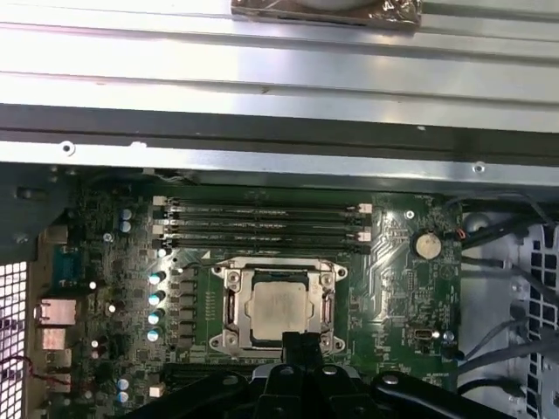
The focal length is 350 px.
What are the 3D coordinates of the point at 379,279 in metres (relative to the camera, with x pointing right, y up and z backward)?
(0.079, -0.051, -0.267)

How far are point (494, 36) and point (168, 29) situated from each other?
28.1cm

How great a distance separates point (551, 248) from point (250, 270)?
229mm

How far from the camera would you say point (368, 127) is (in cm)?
11.5

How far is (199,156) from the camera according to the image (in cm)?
11.3

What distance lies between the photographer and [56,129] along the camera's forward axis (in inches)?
4.35

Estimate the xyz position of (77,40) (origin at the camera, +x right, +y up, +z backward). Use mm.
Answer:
(-164, 142, -281)

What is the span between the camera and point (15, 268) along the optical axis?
0.679 feet

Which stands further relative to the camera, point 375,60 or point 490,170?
point 375,60

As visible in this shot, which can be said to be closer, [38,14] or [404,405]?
[404,405]

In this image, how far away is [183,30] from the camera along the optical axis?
28.6 cm

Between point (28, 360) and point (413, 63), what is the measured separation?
363 millimetres

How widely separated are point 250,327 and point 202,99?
0.187 m

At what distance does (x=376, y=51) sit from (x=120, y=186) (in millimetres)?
237

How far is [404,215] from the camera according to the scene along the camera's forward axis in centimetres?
26.9

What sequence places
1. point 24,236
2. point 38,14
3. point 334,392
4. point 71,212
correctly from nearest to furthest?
1. point 334,392
2. point 24,236
3. point 71,212
4. point 38,14

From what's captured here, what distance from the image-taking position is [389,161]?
117 millimetres

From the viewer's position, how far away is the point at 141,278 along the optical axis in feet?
0.844

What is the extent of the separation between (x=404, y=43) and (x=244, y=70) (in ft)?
0.459

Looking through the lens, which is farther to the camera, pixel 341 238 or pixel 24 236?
pixel 341 238

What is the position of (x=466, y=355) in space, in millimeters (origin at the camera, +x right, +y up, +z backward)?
(142, -107, -257)

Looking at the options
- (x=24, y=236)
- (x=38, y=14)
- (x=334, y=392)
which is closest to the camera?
(x=334, y=392)

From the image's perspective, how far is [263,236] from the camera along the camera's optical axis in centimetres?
26.1
